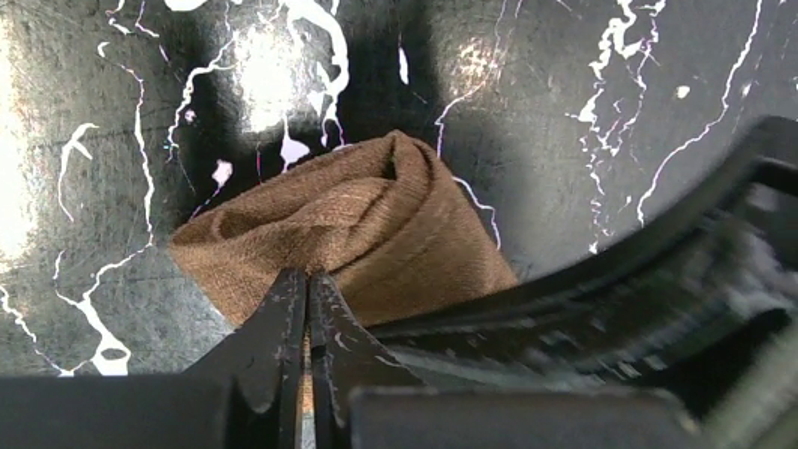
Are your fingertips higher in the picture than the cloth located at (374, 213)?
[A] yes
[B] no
[B] no
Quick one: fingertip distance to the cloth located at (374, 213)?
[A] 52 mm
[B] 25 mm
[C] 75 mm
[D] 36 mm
[B] 25 mm
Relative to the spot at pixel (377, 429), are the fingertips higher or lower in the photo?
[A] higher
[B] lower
[A] higher
